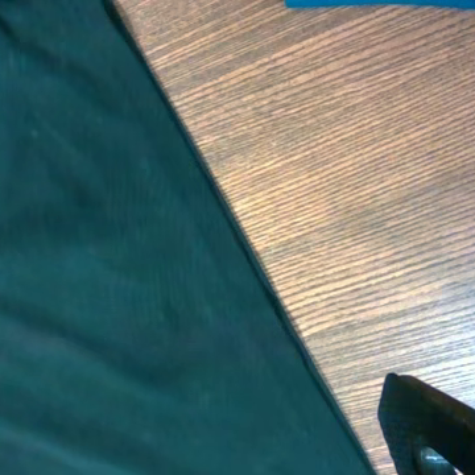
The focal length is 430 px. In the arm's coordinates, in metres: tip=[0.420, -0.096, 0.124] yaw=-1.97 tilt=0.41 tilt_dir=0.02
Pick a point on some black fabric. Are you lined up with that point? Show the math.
Black fabric: at (5, 242)
Where the gripper would land: (230, 288)
Offset right in the image ≈ -0.133 m
Offset up in the image ≈ 0.021 m
Image right, in the arm's axes = (cos(yaw), sin(yaw)) = (cos(-1.97), sin(-1.97)) = (-0.389, -0.921)
Image up, in the arm's axes = (-sin(yaw), cos(yaw)) = (0.921, -0.389)
Move = offset right × image right + offset up × image up = -0.133 × (-0.389, -0.921) + 0.021 × (0.921, -0.389) = (0.071, 0.114) m
New position = tip + move = (0.420, -0.096) + (0.071, 0.114) = (0.491, 0.018) m
Distance to move = √(0.071² + 0.114²) = 0.134 m
Lined up (within 0.02 m)? 0.134 ≥ 0.02, so no
